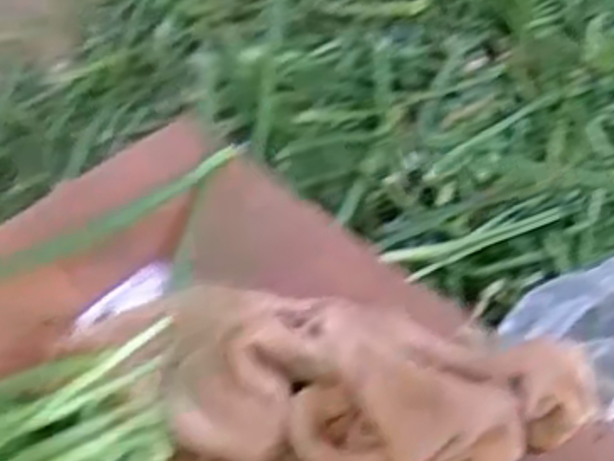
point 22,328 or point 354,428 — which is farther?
point 22,328

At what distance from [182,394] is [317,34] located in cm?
67.2

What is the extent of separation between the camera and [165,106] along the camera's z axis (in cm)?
113.4

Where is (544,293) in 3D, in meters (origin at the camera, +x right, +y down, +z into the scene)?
(0.186, 0.049, 0.845)

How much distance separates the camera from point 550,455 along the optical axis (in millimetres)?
540

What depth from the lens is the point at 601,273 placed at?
2.739ft

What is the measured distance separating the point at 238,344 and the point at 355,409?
66 mm

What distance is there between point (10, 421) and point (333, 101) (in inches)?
22.38

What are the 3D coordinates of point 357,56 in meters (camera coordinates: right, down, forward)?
(0.051, -0.167, 1.079)

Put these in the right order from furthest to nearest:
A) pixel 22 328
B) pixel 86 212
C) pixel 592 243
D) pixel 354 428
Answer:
pixel 592 243 → pixel 86 212 → pixel 22 328 → pixel 354 428

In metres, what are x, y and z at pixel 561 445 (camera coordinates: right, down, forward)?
(0.129, 0.109, 0.541)

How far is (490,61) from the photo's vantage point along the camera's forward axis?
43.11 inches

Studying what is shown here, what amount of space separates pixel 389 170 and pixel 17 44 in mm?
590

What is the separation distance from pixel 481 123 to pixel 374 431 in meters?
0.571

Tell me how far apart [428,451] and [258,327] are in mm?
105

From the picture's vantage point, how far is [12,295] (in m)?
0.643

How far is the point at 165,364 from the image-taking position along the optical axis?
1.801 ft

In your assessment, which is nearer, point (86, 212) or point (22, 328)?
point (22, 328)

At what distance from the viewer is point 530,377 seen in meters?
0.530

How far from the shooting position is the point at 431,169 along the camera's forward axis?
98.8cm

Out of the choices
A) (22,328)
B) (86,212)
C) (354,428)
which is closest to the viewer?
(354,428)

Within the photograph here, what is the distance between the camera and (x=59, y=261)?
0.661 m
